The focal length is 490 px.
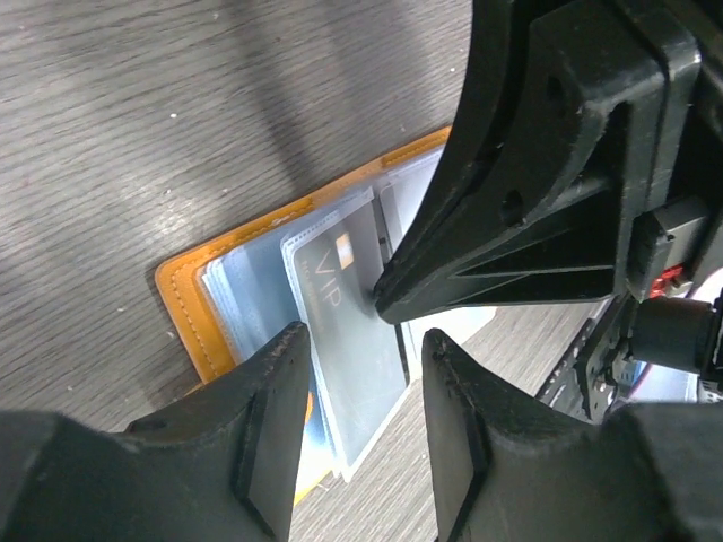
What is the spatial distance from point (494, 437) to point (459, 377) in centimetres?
3.6

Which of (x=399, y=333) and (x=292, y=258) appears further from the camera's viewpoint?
(x=399, y=333)

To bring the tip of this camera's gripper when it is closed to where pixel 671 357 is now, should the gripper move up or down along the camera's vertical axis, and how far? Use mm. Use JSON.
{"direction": "down", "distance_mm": 54}

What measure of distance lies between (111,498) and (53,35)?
0.117 m

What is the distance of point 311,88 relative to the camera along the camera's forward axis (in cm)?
17.0

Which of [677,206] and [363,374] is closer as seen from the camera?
[677,206]

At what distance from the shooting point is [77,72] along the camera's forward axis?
4.74 inches

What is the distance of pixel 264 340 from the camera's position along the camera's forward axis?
160 mm

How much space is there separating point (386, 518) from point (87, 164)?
203 mm

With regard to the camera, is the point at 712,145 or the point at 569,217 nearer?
the point at 712,145

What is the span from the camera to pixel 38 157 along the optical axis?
11.7cm

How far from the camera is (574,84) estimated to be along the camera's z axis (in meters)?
0.078

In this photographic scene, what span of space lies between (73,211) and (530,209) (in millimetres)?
111

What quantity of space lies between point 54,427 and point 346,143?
0.531 ft

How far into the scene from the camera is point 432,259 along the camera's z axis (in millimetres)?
147

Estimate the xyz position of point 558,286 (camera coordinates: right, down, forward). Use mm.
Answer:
(65, 5, 159)

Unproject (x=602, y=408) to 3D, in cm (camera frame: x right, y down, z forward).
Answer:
(21.0, 11.9, 41.6)

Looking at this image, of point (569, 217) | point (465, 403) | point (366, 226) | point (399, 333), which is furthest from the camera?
point (399, 333)

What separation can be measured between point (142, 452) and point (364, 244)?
0.134 m

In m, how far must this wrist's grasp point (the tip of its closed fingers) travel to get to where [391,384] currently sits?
0.061

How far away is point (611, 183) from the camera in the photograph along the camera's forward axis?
0.106 m

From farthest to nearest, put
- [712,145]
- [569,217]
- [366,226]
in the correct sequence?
1. [366,226]
2. [569,217]
3. [712,145]

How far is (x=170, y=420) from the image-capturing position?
0.074 meters

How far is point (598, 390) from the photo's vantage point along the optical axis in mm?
399

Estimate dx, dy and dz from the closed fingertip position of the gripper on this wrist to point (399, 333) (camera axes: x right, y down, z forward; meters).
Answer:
(0.015, 0.007, 0.053)

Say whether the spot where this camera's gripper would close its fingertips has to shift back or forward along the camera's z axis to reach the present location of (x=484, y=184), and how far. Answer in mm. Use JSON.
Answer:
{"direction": "back", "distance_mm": 25}

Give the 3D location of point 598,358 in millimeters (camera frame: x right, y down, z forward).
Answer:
(192, 71, 390)
